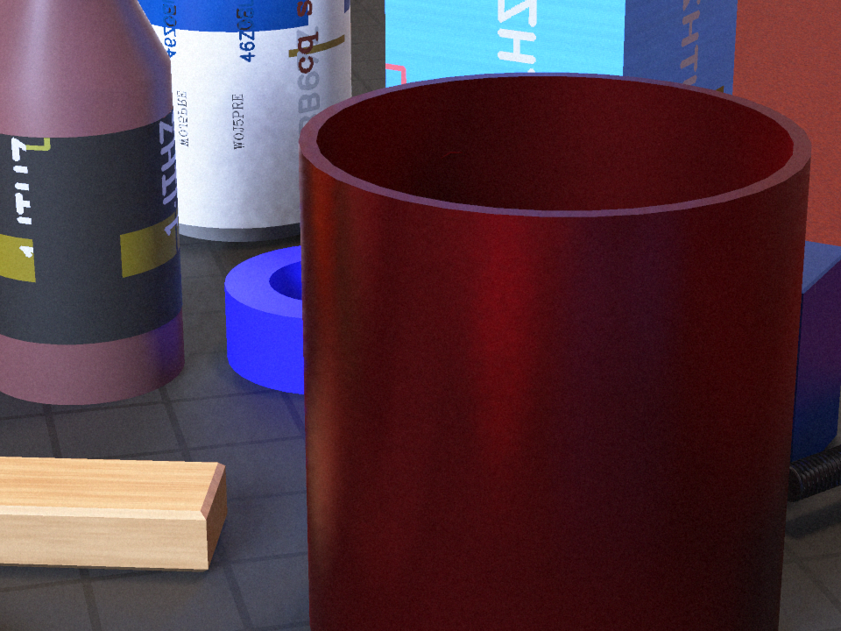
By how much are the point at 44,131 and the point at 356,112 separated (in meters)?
0.108

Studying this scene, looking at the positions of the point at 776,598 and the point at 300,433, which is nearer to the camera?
the point at 776,598

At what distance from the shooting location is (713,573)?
1.130 feet

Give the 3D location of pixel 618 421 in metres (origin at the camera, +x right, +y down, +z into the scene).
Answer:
(0.031, 0.017, 0.326)

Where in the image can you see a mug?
(549, 354)

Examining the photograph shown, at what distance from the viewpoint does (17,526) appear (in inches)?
15.76

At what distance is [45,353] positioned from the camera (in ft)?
1.555

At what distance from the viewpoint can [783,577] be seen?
40.0 centimetres

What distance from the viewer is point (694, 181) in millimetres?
386

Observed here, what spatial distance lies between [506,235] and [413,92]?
0.076 meters

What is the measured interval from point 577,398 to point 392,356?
0.101ft

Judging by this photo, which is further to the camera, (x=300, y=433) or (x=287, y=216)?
(x=287, y=216)

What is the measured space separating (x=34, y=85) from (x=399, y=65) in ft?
0.373

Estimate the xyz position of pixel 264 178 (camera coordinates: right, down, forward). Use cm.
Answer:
(-4.3, -3.8, 57.3)

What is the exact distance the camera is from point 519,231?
1.032ft

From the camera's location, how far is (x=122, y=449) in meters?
0.456

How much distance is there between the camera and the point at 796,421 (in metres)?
0.432

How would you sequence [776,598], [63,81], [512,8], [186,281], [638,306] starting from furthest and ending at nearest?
[186,281] → [512,8] → [63,81] → [776,598] → [638,306]
